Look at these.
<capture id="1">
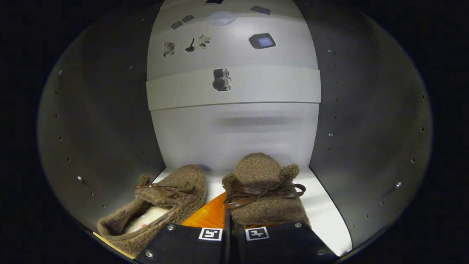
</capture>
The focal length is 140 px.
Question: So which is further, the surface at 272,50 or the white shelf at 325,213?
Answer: the surface at 272,50

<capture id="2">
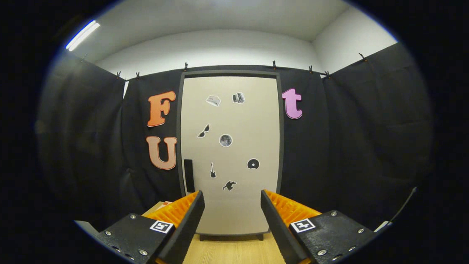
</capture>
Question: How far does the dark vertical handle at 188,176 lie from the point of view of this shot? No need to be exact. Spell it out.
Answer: four hundred thirty-two millimetres

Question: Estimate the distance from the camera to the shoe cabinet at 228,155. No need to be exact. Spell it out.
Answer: four hundred fifty millimetres

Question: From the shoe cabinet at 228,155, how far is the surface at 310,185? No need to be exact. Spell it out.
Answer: nine hundred ninety-nine millimetres

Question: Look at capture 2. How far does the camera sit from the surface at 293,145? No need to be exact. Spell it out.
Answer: one thousand twenty-one millimetres

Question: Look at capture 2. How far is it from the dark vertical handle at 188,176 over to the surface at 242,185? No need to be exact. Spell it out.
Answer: one hundred ninety-three millimetres

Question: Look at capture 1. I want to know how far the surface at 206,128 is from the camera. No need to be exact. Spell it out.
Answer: two hundred fifty-nine millimetres

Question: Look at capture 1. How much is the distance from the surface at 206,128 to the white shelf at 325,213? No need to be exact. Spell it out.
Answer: two hundred seventy-seven millimetres

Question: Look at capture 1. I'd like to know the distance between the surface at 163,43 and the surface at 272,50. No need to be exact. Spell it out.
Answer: two hundred twenty-five millimetres

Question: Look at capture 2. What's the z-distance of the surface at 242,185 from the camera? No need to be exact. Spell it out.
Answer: four hundred fifty millimetres

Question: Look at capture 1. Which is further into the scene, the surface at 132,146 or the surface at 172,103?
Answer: the surface at 172,103

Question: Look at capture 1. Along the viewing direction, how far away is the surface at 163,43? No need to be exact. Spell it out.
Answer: two hundred three millimetres

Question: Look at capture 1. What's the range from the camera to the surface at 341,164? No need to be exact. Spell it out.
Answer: one hundred fifty-seven millimetres

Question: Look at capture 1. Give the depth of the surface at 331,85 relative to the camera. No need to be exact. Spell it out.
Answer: one hundred seventy-two millimetres

